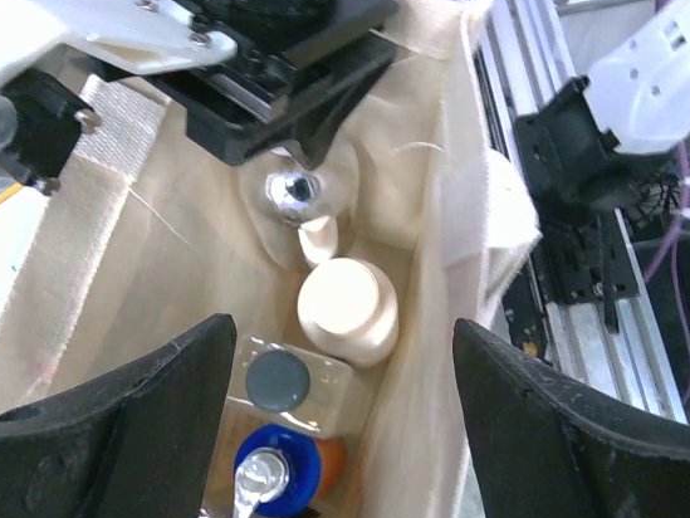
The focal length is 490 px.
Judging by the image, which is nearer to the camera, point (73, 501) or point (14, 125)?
point (73, 501)

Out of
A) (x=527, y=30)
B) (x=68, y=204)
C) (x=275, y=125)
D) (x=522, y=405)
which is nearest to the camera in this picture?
(x=522, y=405)

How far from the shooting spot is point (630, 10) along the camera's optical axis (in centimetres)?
58.5

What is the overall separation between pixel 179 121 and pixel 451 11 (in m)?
0.133

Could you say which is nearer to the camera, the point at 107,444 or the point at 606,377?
the point at 107,444

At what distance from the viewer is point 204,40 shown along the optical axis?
135 millimetres

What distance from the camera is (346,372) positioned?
0.288 metres

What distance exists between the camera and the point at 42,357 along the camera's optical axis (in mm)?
195

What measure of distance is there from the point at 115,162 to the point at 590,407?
0.660 feet

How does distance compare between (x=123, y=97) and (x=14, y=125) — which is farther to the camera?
(x=123, y=97)

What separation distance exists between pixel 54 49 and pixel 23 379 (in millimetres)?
139

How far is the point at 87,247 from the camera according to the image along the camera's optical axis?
0.206m

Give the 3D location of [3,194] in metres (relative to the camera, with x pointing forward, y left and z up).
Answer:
(0.392, 0.274, 0.052)

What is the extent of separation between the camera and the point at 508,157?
49.7 cm

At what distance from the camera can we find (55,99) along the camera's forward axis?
0.112m

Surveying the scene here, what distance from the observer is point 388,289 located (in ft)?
1.095

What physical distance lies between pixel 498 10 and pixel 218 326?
0.554 metres

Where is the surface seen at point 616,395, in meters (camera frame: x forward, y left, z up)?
(0.413, -0.231, -0.116)

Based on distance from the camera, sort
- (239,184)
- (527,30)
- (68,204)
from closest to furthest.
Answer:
(68,204) < (239,184) < (527,30)

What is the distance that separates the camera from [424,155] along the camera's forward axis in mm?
272

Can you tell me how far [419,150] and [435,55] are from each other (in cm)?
6.5

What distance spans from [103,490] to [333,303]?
0.237 meters

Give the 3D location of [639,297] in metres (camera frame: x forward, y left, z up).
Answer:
(0.434, -0.262, -0.034)
